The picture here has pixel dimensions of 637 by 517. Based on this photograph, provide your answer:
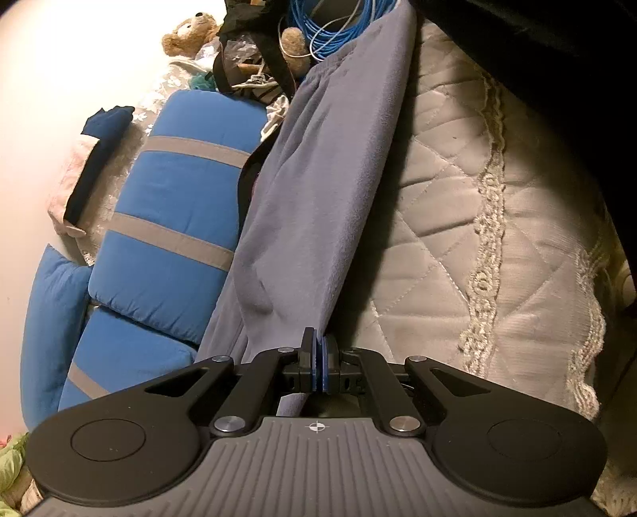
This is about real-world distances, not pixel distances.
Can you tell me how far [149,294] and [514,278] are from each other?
0.61 metres

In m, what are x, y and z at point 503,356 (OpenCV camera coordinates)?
(0.074, 0.036, 0.096)

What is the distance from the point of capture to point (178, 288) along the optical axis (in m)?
0.56

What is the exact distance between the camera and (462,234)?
0.426ft

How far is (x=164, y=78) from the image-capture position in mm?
704

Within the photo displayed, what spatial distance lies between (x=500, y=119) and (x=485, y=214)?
6.3 cm

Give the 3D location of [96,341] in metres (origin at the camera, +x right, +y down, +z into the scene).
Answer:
(-0.490, 0.174, 0.520)

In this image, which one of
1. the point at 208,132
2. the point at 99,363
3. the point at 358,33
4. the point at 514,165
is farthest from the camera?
the point at 208,132

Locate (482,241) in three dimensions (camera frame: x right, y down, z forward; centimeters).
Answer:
(7.6, -1.0, 11.9)

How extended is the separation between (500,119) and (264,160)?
529 millimetres

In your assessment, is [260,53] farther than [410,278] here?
Yes

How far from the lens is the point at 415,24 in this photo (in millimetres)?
230

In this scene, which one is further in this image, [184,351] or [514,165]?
[184,351]

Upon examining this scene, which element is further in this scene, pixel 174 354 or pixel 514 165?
pixel 174 354

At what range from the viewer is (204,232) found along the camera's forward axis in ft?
1.90

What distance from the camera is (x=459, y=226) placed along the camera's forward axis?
0.439 ft

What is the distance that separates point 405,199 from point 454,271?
64mm

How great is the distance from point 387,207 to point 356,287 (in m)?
0.06

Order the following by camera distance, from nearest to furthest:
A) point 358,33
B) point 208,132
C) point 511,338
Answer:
point 511,338
point 358,33
point 208,132

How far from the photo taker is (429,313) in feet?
0.42

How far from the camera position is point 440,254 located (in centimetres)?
13.7

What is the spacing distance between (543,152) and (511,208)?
36 millimetres

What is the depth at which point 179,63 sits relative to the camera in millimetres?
712
